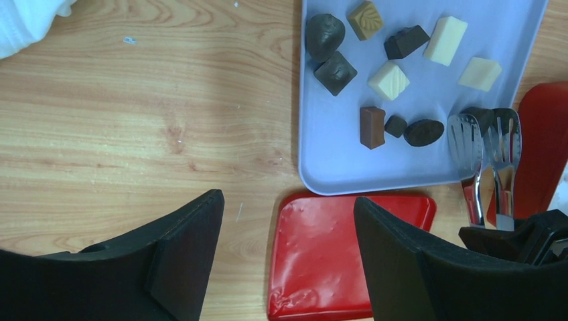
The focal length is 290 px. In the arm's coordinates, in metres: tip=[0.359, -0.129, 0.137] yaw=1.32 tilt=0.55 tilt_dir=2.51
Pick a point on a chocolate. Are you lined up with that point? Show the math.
Chocolate: pixel (372, 115)
Spot straight below the gripper: (259, 134)
Offset right in the image ≈ 0.097 m
Offset up in the image ≈ 0.020 m
Image right, in the arm's axes = (cos(yaw), sin(yaw)) = (cos(1.32), sin(1.32)) = (0.248, 0.969)
Image up, in the arm's axes = (-sin(yaw), cos(yaw)) = (-0.969, 0.248)
Move = offset right × image right + offset up × image up = 0.097 × (0.248, 0.969) + 0.020 × (-0.969, 0.248) = (0.005, 0.099) m
Goal = tip + move = (0.359, -0.129) + (0.005, 0.099) = (0.364, -0.030) m
Length of the move = √(0.005² + 0.099²) = 0.099 m
Lined up (within 0.02 m)? 0.099 ≥ 0.02, so no
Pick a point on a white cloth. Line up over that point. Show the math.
White cloth: pixel (26, 15)
Spot straight below the gripper: (259, 134)
Offset right in the image ≈ -0.134 m
Offset up in the image ≈ 0.088 m
Image right, in the arm's axes = (cos(yaw), sin(yaw)) = (cos(1.32), sin(1.32)) = (0.248, 0.969)
Image up, in the arm's axes = (-sin(yaw), cos(yaw)) = (-0.969, 0.248)
Move = offset right × image right + offset up × image up = -0.134 × (0.248, 0.969) + 0.088 × (-0.969, 0.248) = (-0.119, -0.108) m
Goal = tip + move = (0.359, -0.129) + (-0.119, -0.108) = (0.240, -0.237) m
Length of the move = √((-0.119)² + (-0.108)²) = 0.161 m
Lined up before moving (within 0.02 m)? 0.161 ≥ 0.02, so no
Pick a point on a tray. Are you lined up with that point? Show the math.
Tray: pixel (341, 168)
Spot straight below the gripper: (259, 134)
Offset right in the image ≈ 0.083 m
Offset up in the image ≈ -0.040 m
Image right, in the arm's axes = (cos(yaw), sin(yaw)) = (cos(1.32), sin(1.32)) = (0.248, 0.969)
Image up, in the arm's axes = (-sin(yaw), cos(yaw)) = (-0.969, 0.248)
Move = offset right × image right + offset up × image up = 0.083 × (0.248, 0.969) + (-0.040) × (-0.969, 0.248) = (0.059, 0.071) m
Goal = tip + move = (0.359, -0.129) + (0.059, 0.071) = (0.418, -0.058) m
Length of the move = √(0.059² + 0.071²) = 0.092 m
Lined up (within 0.02 m)? 0.092 ≥ 0.02, so no
